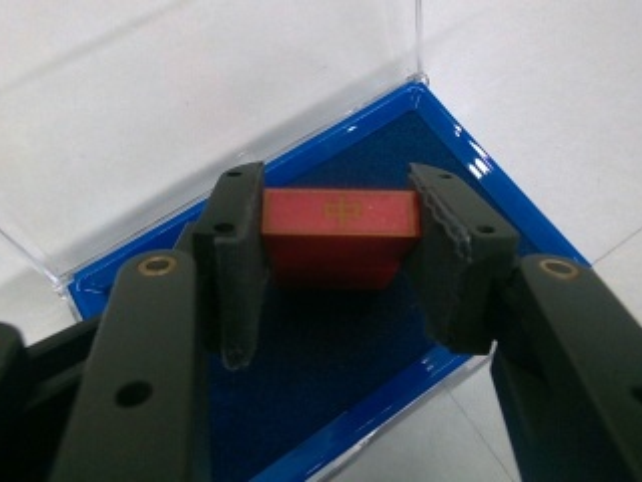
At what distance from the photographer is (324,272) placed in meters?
0.107

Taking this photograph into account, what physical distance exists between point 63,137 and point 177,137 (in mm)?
44

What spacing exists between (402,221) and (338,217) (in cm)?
1.4

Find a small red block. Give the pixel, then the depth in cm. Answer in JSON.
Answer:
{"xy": [336, 227], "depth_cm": 8.6}

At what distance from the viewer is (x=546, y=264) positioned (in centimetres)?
8.0

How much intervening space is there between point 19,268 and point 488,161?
0.525 feet

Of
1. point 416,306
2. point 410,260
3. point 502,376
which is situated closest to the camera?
point 502,376

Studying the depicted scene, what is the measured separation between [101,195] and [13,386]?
4.32 inches

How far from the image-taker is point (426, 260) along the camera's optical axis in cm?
9.3

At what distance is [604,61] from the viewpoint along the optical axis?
0.178 metres

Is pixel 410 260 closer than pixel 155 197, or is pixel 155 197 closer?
pixel 410 260

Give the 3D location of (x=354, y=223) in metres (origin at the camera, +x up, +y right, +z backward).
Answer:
(0.003, 0.007, -0.088)

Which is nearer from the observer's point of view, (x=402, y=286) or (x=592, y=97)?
(x=402, y=286)

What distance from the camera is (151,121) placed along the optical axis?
0.164 m

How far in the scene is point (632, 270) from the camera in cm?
14.7

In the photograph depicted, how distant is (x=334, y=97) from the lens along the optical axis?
17.0 cm

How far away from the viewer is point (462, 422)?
0.130 meters

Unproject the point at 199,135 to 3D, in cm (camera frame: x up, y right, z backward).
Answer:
(4.0, -4.6, -16.2)
